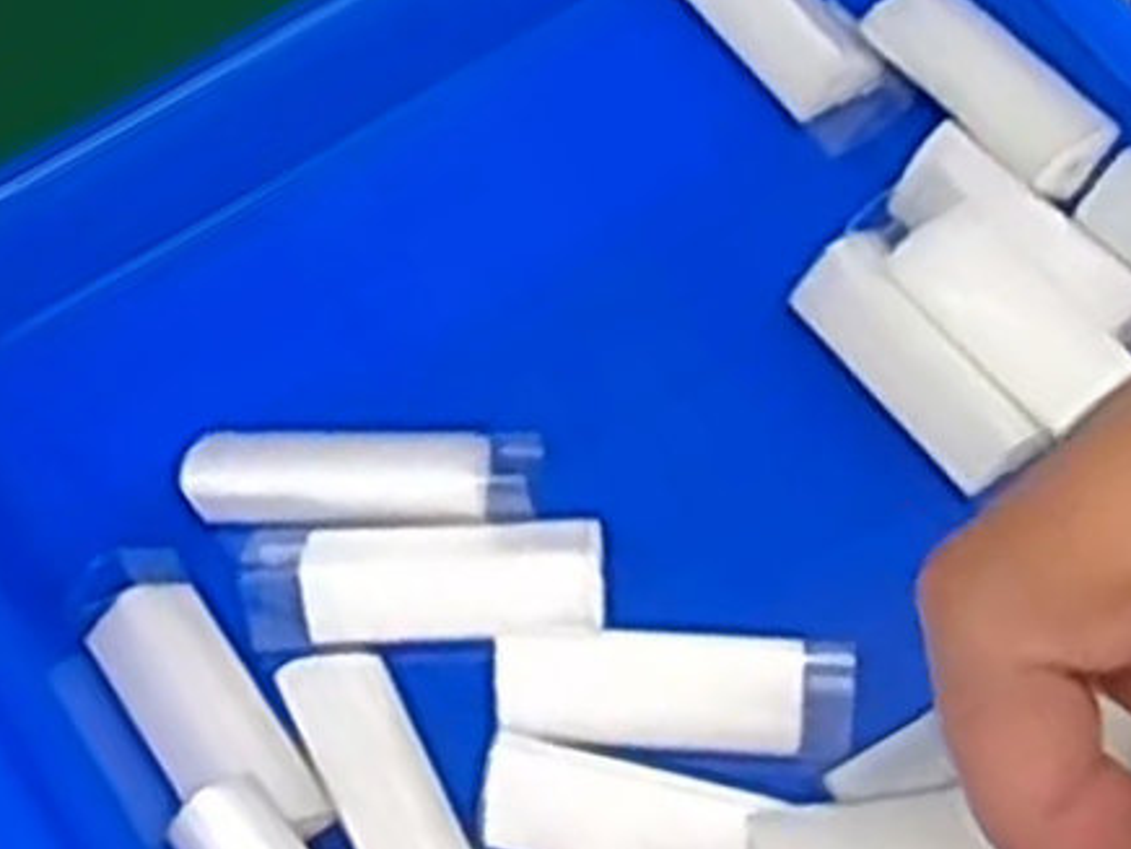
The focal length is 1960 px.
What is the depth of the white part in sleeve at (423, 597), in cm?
36.4
